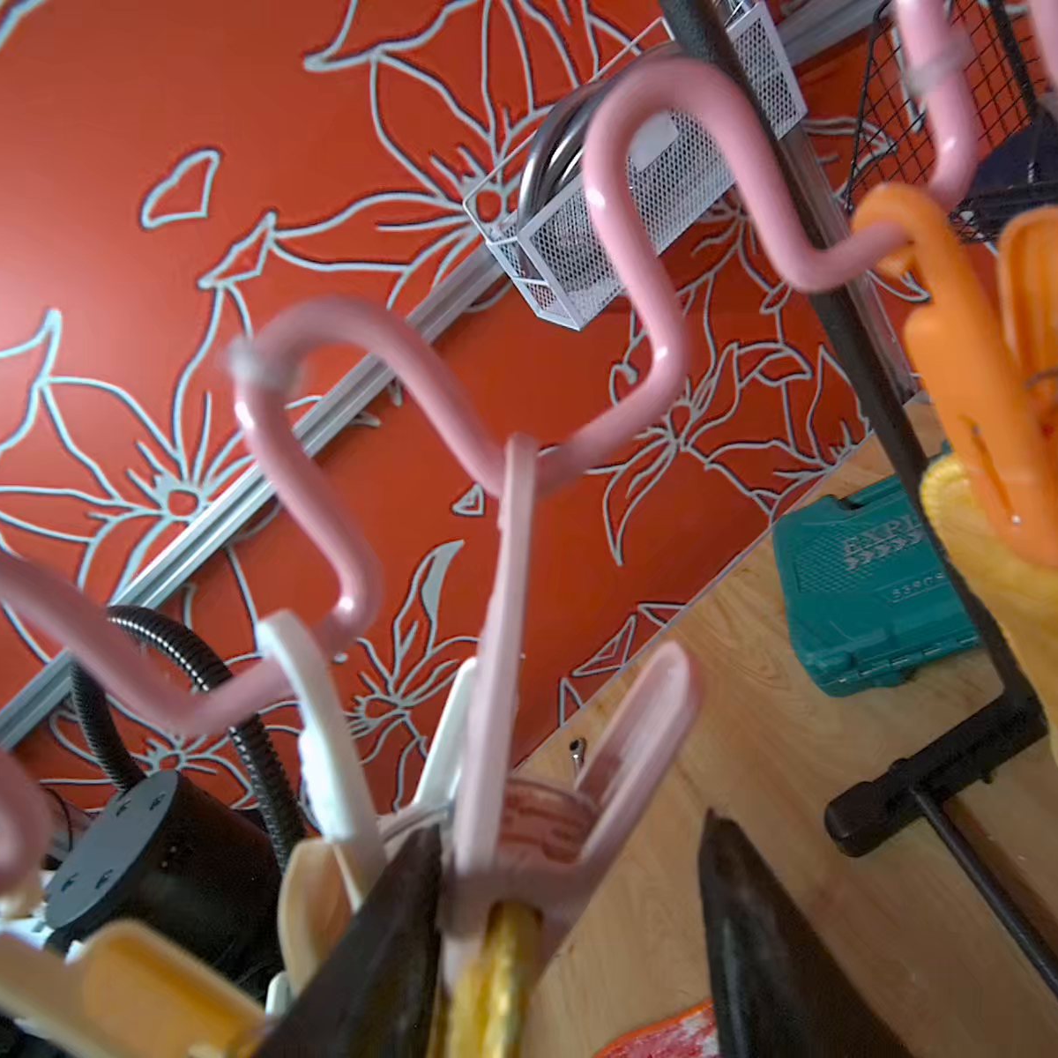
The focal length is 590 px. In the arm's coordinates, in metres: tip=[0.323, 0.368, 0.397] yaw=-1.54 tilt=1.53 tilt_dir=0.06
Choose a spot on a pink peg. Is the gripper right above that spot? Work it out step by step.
Pink peg: pixel (637, 733)
Spot straight below the gripper: (609, 884)
Offset right in the image ~ 0.013 m
Offset up in the image ~ 0.017 m
Image right, in the arm's axes = (cos(yaw), sin(yaw)) = (cos(-1.54), sin(-1.54)) = (0.031, -1.000)
Image up, in the arm's axes = (-sin(yaw), cos(yaw)) = (1.000, 0.031)
Move = offset right * image right + offset up * image up = 0.013 * (0.031, -1.000) + 0.017 * (1.000, 0.031) = (0.017, -0.012) m
Goal = tip + move = (0.323, 0.368) + (0.017, -0.012) = (0.340, 0.356) m
Distance to move = sqrt(0.017**2 + (-0.012)**2) = 0.021 m
Lined up (within 0.02 m)? 0.021 >= 0.02, so no
